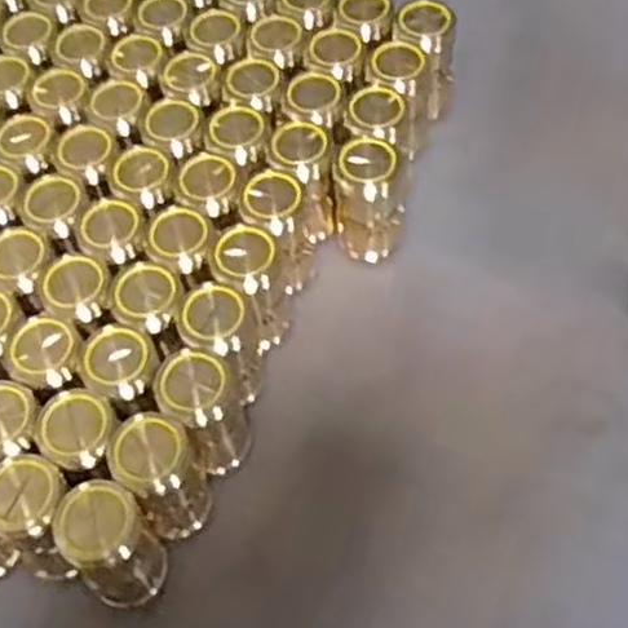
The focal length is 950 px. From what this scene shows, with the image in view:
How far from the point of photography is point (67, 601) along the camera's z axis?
405mm

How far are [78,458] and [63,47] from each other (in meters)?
0.221

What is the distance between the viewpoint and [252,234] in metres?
0.413

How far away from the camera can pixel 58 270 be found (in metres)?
0.407

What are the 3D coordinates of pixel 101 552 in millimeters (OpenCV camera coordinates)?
(-79, 88, 357)

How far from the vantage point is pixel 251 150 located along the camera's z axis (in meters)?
0.445

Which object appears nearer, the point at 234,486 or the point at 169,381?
the point at 169,381

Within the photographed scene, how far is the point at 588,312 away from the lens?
1.486ft

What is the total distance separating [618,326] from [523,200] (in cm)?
8.2

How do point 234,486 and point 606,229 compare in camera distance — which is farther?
point 606,229

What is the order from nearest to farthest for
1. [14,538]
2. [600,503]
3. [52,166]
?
[14,538]
[600,503]
[52,166]

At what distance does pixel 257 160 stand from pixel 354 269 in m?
0.074

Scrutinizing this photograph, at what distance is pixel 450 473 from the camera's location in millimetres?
416

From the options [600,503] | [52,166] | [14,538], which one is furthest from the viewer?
[52,166]

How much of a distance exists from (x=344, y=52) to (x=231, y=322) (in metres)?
0.159

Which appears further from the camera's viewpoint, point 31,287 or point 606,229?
point 606,229

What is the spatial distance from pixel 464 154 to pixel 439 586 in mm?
224

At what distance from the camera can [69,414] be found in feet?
1.228

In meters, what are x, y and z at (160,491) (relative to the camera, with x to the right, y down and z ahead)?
(-0.059, 0.068, 0.373)

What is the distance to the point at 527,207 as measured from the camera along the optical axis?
0.485 m

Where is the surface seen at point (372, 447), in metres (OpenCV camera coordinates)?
(0.026, 0.058, 0.423)

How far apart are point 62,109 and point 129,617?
23.8 centimetres

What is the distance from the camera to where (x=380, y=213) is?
0.443m
